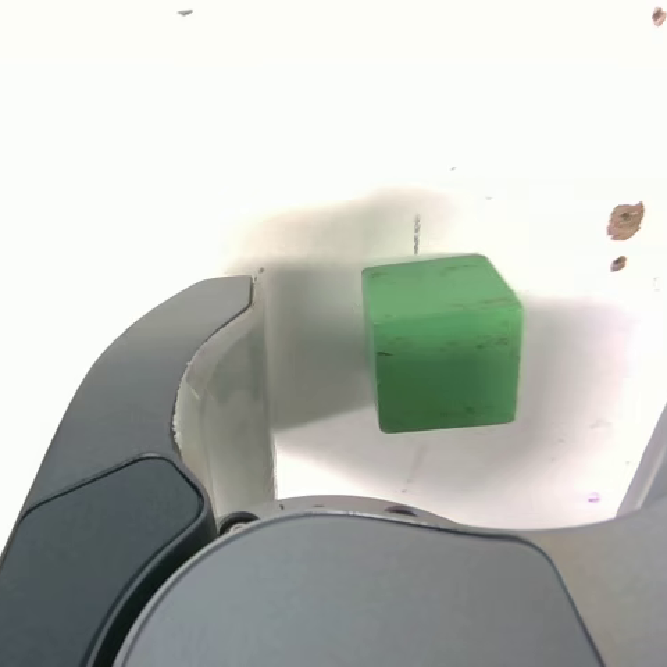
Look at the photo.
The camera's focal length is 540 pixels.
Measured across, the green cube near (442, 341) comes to 4 cm.
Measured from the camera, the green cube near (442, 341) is 15 cm away.
